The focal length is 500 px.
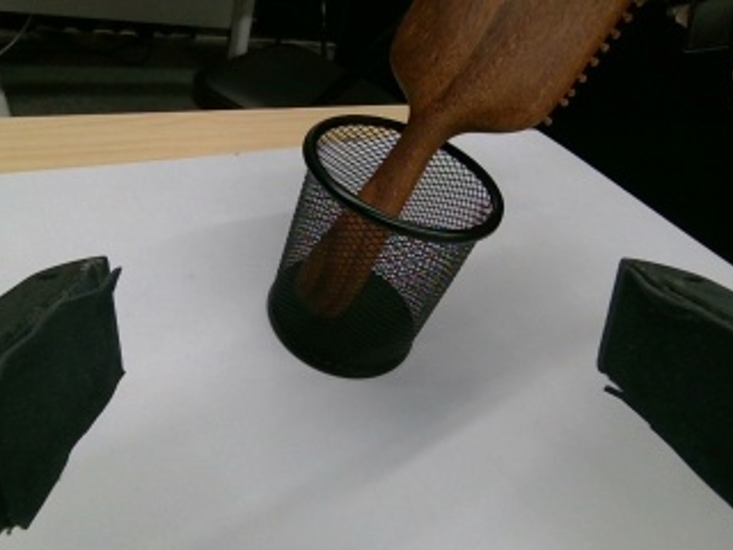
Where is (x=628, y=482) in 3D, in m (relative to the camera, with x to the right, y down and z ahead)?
(0.133, 0.106, 0.262)

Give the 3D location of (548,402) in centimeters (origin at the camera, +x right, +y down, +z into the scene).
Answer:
(10.0, 7.1, 28.4)

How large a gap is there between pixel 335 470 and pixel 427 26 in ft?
0.646

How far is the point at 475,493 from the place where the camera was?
0.227 m

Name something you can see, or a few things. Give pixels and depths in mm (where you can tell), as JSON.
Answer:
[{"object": "brush handle", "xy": [408, 163], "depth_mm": 226}, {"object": "mesh cup", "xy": [381, 276]}]

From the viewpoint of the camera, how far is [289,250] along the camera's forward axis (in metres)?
0.233

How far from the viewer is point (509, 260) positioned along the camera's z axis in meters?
0.376

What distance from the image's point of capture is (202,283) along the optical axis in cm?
26.2

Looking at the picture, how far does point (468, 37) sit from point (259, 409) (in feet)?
0.606

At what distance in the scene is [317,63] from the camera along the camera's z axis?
1.132 metres

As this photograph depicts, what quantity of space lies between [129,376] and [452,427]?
15.4cm

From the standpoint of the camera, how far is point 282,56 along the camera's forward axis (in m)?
1.111

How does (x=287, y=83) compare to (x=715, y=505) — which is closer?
(x=715, y=505)

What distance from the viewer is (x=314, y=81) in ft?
3.447

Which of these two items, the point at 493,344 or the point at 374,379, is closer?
the point at 374,379

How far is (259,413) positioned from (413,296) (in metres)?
0.085

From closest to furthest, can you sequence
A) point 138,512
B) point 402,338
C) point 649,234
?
point 138,512, point 402,338, point 649,234

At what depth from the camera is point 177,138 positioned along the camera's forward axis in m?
0.388
